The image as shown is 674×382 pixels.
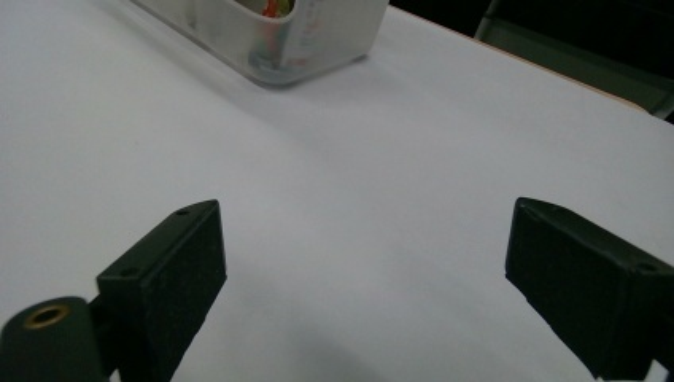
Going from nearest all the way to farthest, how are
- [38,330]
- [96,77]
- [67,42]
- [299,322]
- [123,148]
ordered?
[38,330] < [299,322] < [123,148] < [96,77] < [67,42]

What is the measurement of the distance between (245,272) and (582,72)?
177.2 centimetres

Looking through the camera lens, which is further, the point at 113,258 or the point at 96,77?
the point at 96,77

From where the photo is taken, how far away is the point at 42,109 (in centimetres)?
19.7

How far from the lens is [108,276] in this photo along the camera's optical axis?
6.0cm

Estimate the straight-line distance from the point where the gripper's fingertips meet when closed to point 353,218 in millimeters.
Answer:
67

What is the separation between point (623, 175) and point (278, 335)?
0.885 feet

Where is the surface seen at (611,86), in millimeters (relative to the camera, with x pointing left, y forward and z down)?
(-1140, 1421, -431)

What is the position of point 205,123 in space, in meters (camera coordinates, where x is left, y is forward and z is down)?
(0.080, 0.212, -0.041)

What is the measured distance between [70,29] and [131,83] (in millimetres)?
91

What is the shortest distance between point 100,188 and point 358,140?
14.5cm

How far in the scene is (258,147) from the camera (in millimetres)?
205

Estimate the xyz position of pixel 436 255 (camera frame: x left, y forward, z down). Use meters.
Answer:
(-0.049, 0.171, 0.032)

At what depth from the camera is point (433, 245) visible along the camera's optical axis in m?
0.175

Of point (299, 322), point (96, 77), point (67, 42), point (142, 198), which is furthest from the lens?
point (67, 42)

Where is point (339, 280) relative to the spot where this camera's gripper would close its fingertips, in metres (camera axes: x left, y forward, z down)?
(0.007, 0.040, 0.033)

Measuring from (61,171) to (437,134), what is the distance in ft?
0.735

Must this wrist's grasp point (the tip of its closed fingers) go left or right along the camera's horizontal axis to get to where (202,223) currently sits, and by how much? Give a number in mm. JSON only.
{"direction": "left", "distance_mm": 40}

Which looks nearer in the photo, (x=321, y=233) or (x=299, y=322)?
(x=299, y=322)

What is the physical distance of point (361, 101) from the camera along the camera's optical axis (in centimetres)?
26.1

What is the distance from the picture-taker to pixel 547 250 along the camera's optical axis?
0.268ft

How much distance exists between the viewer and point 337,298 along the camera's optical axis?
147 millimetres

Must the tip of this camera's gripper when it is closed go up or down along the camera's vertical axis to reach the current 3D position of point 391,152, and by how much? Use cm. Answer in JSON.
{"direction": "up", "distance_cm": 3.2}

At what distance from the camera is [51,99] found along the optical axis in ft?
0.668

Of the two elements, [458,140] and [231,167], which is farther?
[458,140]

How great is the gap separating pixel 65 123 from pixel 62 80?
0.048 metres

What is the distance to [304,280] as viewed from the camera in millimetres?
150
